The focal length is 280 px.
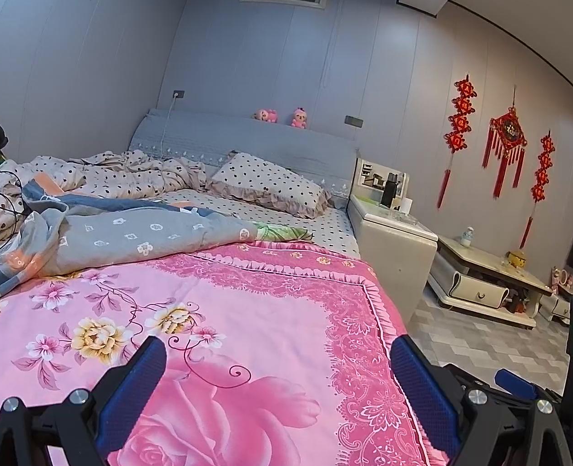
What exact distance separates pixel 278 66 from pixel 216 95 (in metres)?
0.645

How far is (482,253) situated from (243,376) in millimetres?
2678

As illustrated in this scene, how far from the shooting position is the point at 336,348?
0.475m

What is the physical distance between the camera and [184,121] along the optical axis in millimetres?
2278

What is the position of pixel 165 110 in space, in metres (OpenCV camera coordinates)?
(-1.208, -1.267, 2.452)

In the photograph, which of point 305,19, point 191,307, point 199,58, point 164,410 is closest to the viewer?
point 164,410

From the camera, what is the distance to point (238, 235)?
925 mm

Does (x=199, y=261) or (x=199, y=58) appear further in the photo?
(x=199, y=58)

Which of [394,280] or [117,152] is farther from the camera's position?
[117,152]

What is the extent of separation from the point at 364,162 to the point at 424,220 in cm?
83.4

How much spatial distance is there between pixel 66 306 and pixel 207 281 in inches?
13.22

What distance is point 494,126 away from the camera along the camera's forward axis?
2.088 meters

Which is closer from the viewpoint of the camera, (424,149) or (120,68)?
(120,68)

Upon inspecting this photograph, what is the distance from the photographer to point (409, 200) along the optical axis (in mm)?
1851

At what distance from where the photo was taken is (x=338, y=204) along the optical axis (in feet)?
6.940

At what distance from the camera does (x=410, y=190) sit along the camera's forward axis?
2390 millimetres

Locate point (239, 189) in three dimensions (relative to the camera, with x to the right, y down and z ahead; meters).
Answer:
(-0.299, -0.283, 1.778)

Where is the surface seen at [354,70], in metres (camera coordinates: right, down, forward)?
(0.619, -1.492, 2.187)

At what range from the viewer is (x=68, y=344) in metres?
0.308

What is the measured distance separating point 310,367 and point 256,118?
2.347 metres

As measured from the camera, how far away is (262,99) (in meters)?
2.361

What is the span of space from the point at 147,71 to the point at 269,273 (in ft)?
8.207

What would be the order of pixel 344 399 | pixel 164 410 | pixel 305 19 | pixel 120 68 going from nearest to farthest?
pixel 164 410 → pixel 344 399 → pixel 120 68 → pixel 305 19
